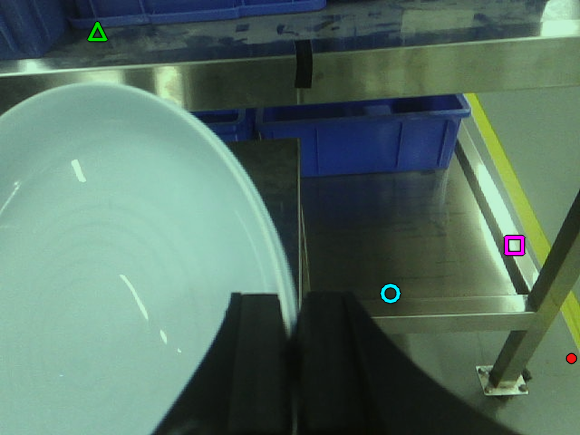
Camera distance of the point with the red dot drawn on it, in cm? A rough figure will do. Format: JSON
{"answer_cm": 113}
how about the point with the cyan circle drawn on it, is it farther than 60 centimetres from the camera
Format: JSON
{"answer": true}
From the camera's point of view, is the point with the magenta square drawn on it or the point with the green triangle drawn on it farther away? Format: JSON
{"answer": "point with the magenta square drawn on it"}
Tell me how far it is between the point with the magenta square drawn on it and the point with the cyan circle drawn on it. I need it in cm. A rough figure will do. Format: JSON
{"answer_cm": 28}
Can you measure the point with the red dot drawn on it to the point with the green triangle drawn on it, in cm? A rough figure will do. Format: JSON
{"answer_cm": 126}
